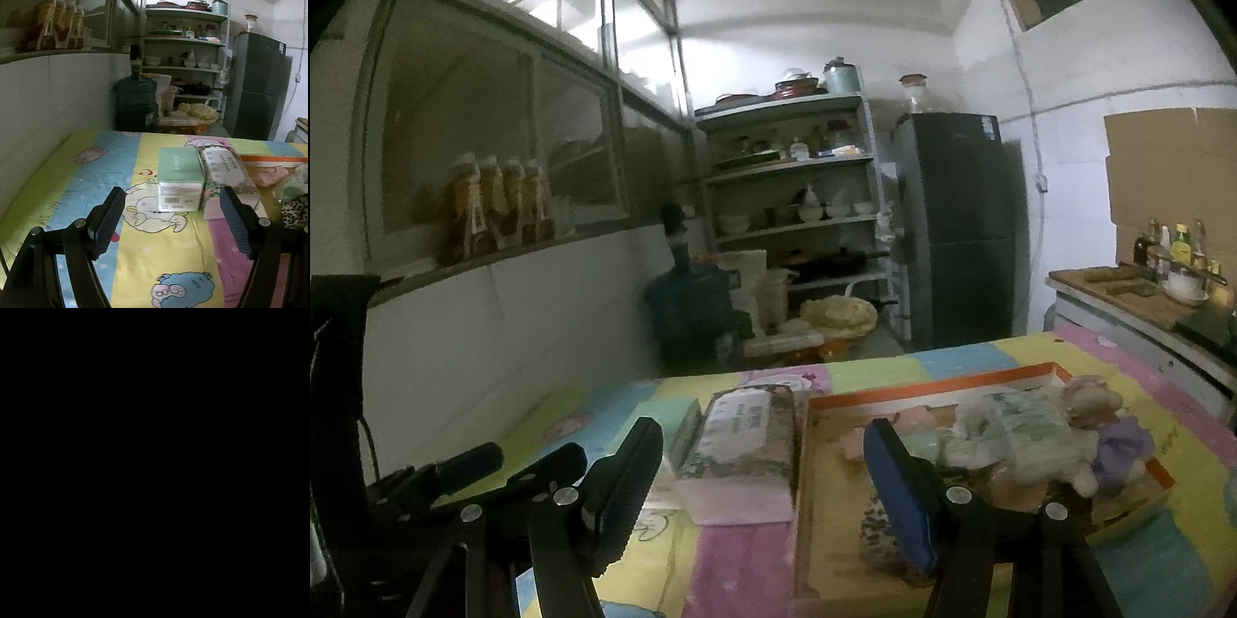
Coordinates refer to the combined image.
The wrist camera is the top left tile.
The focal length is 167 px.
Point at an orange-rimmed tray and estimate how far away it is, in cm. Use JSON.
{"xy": [284, 160], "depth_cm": 34.0}
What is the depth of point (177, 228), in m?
0.22
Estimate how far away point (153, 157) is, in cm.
37.6
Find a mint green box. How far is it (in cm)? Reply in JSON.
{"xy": [180, 180], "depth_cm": 21.5}
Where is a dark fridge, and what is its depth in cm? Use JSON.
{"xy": [259, 86], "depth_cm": 171.4}
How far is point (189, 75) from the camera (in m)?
2.03
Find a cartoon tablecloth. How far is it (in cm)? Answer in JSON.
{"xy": [148, 248], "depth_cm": 18.7}
